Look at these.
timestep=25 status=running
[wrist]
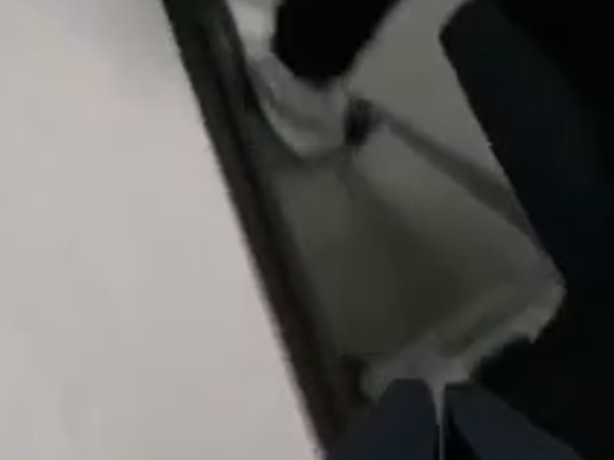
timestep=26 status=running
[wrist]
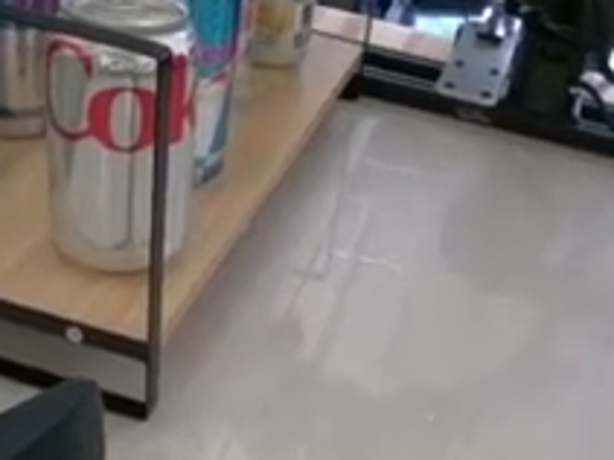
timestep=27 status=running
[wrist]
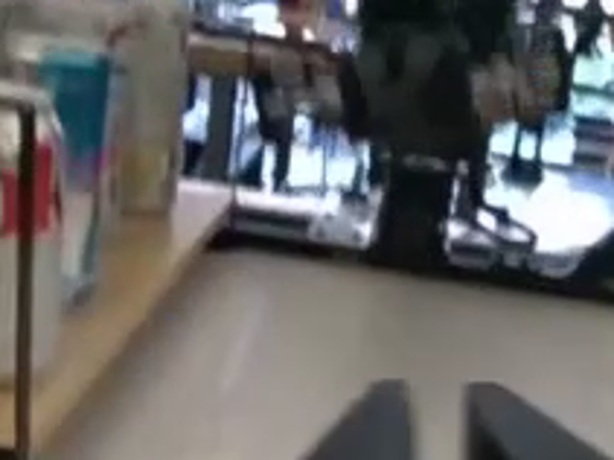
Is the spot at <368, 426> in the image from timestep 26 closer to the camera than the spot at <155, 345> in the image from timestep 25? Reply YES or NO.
NO
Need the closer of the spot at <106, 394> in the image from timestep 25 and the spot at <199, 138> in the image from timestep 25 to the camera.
The spot at <106, 394> in the image from timestep 25
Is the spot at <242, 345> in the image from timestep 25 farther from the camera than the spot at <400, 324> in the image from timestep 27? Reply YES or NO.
NO
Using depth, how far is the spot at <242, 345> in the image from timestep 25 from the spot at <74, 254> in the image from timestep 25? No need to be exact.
77 mm
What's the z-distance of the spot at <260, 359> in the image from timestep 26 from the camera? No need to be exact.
485 mm
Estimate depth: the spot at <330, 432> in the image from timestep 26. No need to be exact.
450 mm
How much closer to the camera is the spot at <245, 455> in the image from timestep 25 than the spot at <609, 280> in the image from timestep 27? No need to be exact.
383 mm
